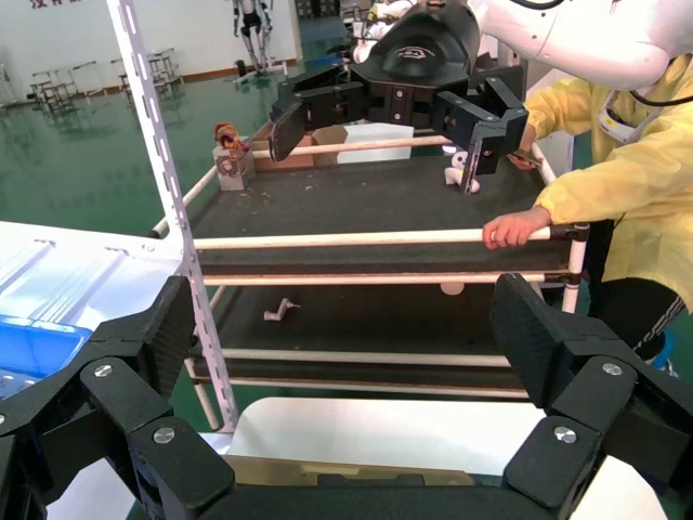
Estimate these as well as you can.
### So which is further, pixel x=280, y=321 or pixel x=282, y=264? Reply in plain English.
Pixel x=280, y=321, it's more distant.

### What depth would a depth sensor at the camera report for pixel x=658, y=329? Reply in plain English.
Estimated at 1.172 meters.

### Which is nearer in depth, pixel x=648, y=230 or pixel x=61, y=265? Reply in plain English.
Pixel x=61, y=265 sits closer.

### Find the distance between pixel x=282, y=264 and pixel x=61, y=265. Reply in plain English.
I get 0.582 meters.

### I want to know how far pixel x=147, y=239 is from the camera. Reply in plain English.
Depth: 0.655 meters.

